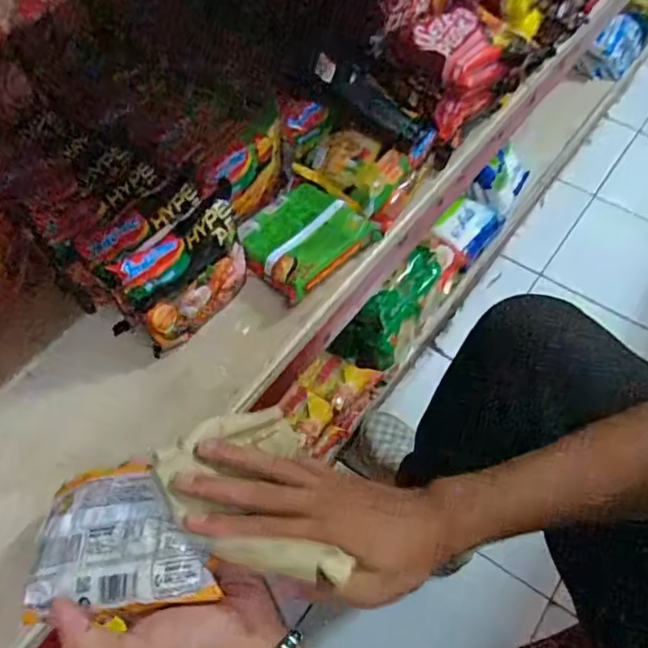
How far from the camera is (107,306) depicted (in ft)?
1.861

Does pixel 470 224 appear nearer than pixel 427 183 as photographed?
No

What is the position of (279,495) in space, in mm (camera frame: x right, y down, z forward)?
(-29, 113, 366)

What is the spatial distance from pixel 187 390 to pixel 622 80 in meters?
1.659

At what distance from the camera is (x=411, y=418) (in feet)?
3.554

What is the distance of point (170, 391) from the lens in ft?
1.713

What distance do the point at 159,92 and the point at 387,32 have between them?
247mm

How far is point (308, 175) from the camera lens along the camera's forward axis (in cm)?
64.7

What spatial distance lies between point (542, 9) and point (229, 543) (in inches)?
29.14

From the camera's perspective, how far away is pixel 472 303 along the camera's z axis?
4.011 feet

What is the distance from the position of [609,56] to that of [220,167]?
4.851ft

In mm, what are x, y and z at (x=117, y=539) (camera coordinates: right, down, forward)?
(-131, 139, 357)

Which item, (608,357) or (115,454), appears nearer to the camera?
(115,454)

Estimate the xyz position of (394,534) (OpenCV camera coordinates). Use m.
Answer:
(0.045, 0.138, 0.363)

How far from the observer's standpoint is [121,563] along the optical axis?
34.5 cm

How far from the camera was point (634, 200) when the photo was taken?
1.520m

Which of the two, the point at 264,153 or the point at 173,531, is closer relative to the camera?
the point at 173,531

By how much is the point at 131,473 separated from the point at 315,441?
1.674 ft

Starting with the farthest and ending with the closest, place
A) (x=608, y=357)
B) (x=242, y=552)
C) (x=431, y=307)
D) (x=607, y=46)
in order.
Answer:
(x=607, y=46) → (x=431, y=307) → (x=608, y=357) → (x=242, y=552)

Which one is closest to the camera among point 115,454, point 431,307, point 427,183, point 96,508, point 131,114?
point 96,508

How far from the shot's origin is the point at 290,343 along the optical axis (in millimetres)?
548

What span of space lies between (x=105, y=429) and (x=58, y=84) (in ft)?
1.124

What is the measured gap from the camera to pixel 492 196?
1.223 metres
